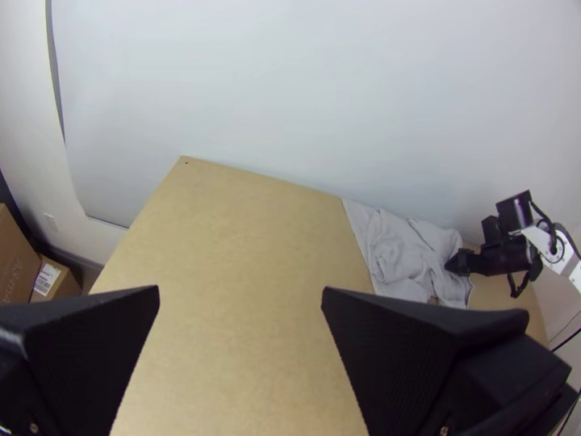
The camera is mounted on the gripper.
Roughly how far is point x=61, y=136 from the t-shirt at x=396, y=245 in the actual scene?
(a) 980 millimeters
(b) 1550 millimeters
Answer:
(a)
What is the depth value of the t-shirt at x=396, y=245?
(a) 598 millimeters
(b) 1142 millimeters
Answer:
(a)
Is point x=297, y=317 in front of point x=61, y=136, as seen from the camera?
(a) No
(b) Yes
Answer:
(b)
